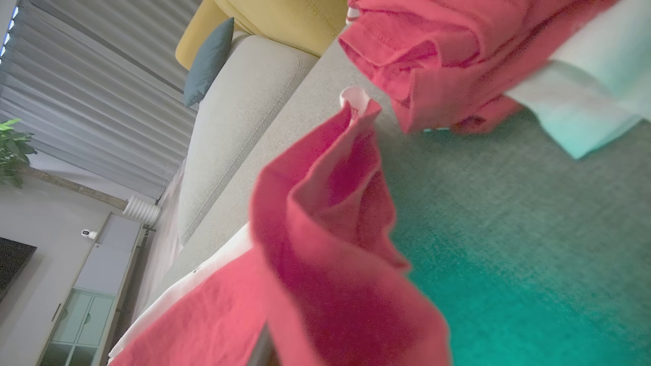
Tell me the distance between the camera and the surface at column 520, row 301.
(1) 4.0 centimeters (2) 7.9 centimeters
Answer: (2) 7.9 centimeters
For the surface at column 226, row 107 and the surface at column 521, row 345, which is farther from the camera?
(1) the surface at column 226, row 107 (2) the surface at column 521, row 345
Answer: (1) the surface at column 226, row 107
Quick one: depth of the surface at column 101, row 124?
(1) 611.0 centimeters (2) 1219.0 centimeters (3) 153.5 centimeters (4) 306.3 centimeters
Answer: (4) 306.3 centimeters
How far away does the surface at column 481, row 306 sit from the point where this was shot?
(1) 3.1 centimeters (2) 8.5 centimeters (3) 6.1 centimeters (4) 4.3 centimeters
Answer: (2) 8.5 centimeters
